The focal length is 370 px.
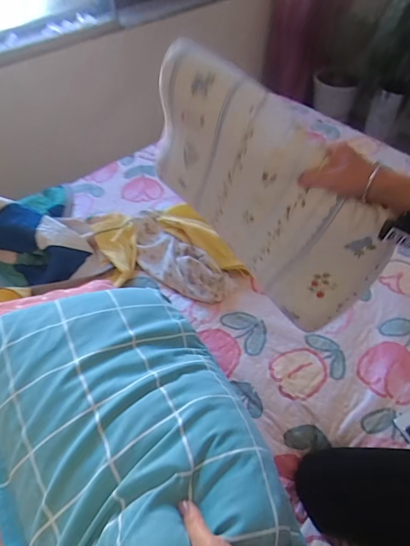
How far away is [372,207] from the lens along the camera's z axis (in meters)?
0.507

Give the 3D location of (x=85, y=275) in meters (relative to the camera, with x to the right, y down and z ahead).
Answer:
(-0.329, 0.006, 1.021)

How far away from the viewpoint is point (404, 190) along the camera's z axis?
48.6 centimetres

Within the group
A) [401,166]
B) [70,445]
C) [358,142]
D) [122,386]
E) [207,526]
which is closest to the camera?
[207,526]

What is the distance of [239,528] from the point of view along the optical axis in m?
0.366

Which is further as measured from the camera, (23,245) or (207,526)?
(23,245)

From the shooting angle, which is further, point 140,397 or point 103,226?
point 103,226

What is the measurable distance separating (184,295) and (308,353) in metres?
0.354

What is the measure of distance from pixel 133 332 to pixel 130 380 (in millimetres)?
96

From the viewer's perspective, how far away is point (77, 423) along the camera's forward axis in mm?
472

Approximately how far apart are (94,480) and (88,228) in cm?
78.0

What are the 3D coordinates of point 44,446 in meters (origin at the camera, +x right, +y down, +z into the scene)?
(-0.202, 0.219, 0.465)

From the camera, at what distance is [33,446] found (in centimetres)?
46.8

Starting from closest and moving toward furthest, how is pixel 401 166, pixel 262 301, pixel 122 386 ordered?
pixel 122 386
pixel 262 301
pixel 401 166

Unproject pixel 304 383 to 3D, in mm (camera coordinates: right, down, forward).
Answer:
(230, 257, 858)

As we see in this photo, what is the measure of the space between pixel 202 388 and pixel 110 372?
0.134 meters

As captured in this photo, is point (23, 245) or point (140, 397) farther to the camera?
point (23, 245)

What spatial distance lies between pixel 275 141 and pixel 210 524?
476 millimetres

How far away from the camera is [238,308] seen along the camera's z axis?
98.9 cm

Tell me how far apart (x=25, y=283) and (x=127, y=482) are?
31.27 inches

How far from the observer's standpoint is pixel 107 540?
0.381 m

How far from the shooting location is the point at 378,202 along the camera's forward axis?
50.2 cm

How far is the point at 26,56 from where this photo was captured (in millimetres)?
1541
